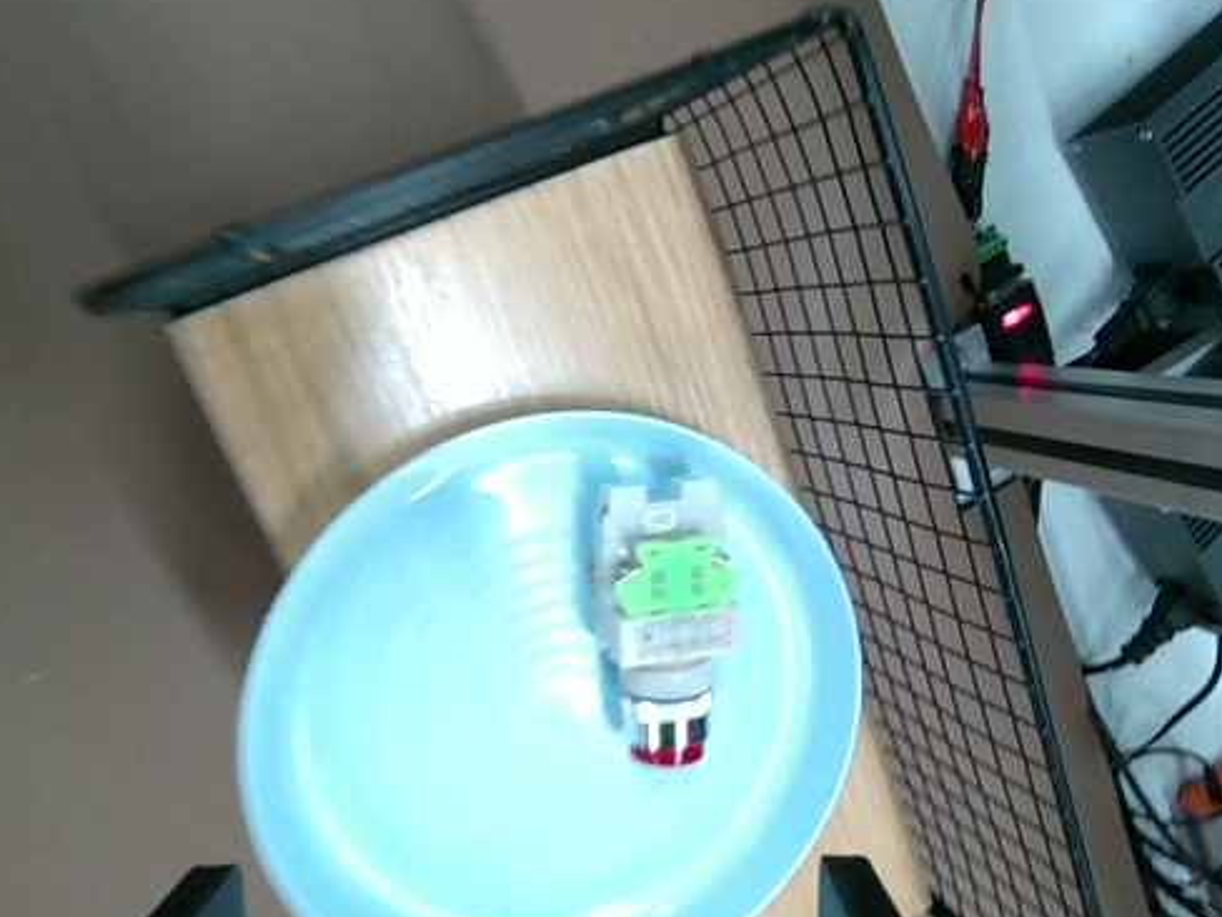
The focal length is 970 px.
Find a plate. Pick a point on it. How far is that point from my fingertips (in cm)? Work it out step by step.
Where the fingertips would meet: pixel (537, 881), depth ≈ 16.4 cm
Plate: pixel (467, 835), depth ≈ 29.5 cm
Forward = object depth − fingertip depth = 29.5 − 16.4 = 13.1 cm
Right of the fingertips ≈ -3.0 cm
Down from the fingertips ≈ 3.5 cm
Distance = √(forward² + right² + down²) = √(13.1² + (-3.0)² + 3.5²) = 13.9 cm
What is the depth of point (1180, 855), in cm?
57.6
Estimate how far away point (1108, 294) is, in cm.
51.6
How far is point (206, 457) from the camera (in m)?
0.408
